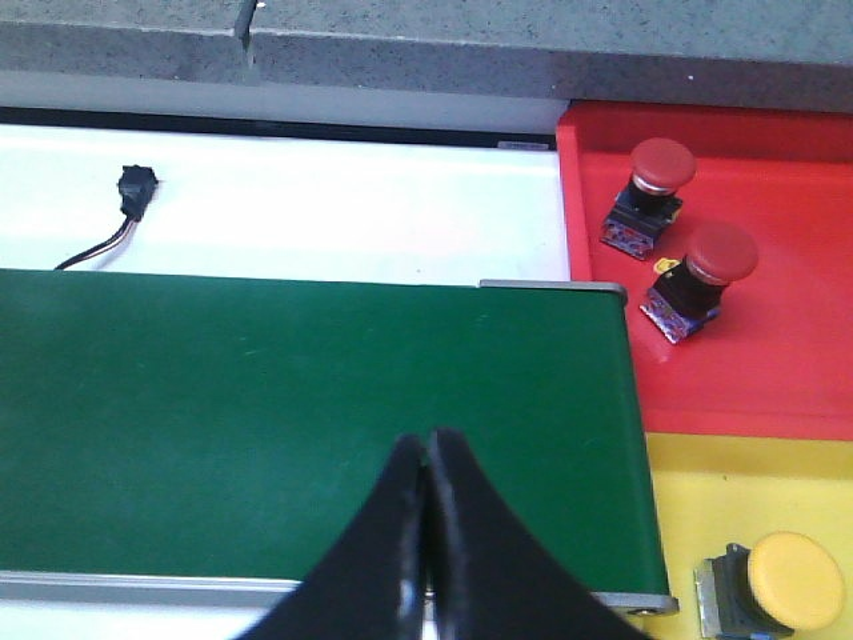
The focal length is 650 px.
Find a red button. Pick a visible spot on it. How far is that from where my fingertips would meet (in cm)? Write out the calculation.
Where the fingertips would meet: at (439, 484), depth ≈ 11.7 cm
Red button: at (664, 163), depth ≈ 38.5 cm
Forward = object depth − fingertip depth = 38.5 − 11.7 = 26.8 cm
Right of the fingertips ≈ 13.8 cm
Down from the fingertips ≈ -11.4 cm
Distance = √(forward² + right² + down²) = √(26.8² + 13.8² + (-11.4)²) = 32.2 cm
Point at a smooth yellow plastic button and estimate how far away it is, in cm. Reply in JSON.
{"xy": [795, 579], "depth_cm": 26.5}
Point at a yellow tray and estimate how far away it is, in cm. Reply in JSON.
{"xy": [724, 490], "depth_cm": 36.1}
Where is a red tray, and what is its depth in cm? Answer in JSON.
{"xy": [768, 370], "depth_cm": 39.8}
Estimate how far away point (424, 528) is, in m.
0.088
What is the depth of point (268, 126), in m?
0.498
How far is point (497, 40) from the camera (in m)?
0.416
